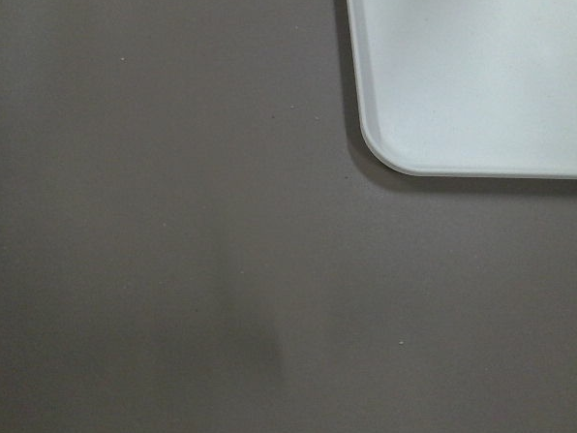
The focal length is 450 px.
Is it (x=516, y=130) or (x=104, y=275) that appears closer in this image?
(x=104, y=275)

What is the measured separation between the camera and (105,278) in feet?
0.77

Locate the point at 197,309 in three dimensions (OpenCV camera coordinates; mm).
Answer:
(-47, 48, 235)

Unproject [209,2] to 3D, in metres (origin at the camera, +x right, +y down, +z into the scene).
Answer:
(-0.054, -0.147, 0.308)

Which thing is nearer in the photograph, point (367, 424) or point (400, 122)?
point (367, 424)

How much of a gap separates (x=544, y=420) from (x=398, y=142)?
0.18 metres

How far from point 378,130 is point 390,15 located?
99 mm

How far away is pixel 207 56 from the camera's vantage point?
0.29 meters

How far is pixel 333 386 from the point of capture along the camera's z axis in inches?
9.07

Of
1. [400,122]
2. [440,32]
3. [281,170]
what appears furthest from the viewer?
[440,32]

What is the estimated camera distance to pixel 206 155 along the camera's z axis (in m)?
0.27

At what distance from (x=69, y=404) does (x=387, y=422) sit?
15.4cm

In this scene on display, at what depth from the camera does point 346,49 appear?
1.015 ft

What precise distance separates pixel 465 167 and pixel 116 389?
0.24 metres

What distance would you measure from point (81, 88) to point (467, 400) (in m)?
0.28

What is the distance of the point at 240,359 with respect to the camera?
229mm

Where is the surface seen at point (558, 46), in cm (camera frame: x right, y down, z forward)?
(20.4, -12.8, 33.7)

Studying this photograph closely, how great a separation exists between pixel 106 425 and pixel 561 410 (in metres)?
0.23

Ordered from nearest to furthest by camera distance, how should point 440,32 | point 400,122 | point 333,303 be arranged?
1. point 333,303
2. point 400,122
3. point 440,32

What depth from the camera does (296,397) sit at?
0.742 feet

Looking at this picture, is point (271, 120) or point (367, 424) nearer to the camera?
point (367, 424)

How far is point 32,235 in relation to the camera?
0.24m

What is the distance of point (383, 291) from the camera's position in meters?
0.25
